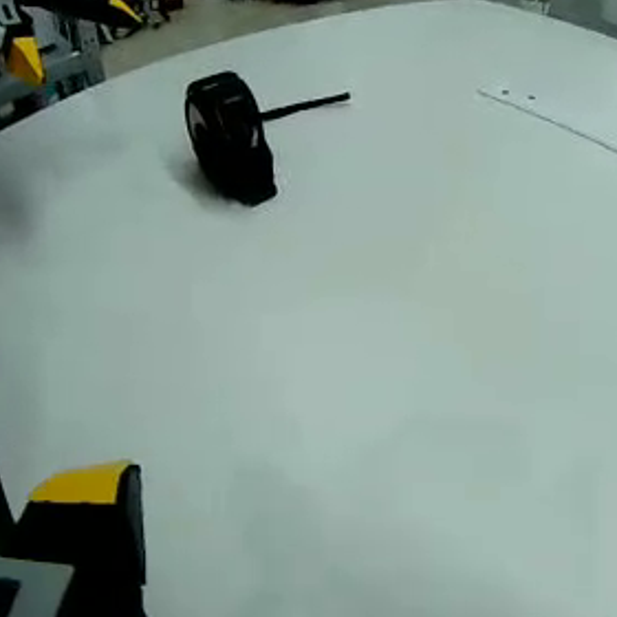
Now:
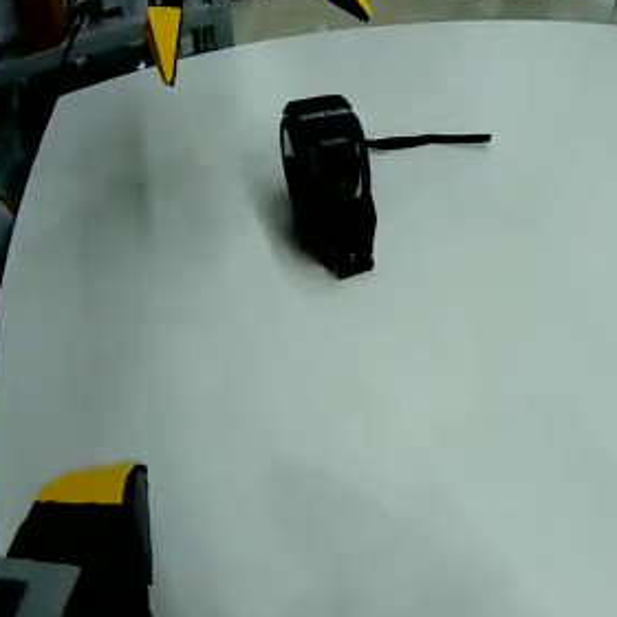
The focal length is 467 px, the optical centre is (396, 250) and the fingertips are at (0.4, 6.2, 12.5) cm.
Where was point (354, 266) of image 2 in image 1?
[262, 195]
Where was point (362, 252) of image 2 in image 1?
[266, 183]
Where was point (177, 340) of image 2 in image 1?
[119, 303]
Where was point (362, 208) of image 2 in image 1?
[260, 152]
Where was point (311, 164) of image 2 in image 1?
[218, 120]
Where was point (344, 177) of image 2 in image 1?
[245, 124]
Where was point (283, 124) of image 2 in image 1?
[187, 102]
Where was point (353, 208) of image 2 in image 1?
[253, 154]
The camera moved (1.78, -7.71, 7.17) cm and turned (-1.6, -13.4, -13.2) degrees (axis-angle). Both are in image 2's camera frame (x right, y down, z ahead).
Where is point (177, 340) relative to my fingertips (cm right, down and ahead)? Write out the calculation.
In image 1: (119, 303)
Lens distortion: too large to triangulate
Depth ≈ 24.5 cm
Right of the camera ≈ -12.6 cm
Down from the camera ≈ 5.2 cm
From the fingertips = (right, down, depth) − fingertips = (-12.6, 5.2, 24.5) − (0.4, 6.2, 12.5) = (-13.0, -1.0, 12.0) cm
If I closed now, would that point be between the fingertips? no
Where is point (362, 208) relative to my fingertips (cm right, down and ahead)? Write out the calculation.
In image 1: (260, 152)
Lens distortion: too large to triangulate
Depth ≈ 27.7 cm
Right of the camera = (x − centre x) × depth ÷ focal length = (362 − 396) × 27.7 ÷ 467 = -2.0 cm
Down from the camera = (y − centre y) × depth ÷ focal length = (208 − 250) × 27.7 ÷ 467 = -2.5 cm
From the fingertips = (right, down, depth) − fingertips = (-2.0, -2.5, 27.7) − (0.4, 6.2, 12.5) = (-2.4, -8.7, 15.2) cm
If I closed now, would that point be between the fingertips? no
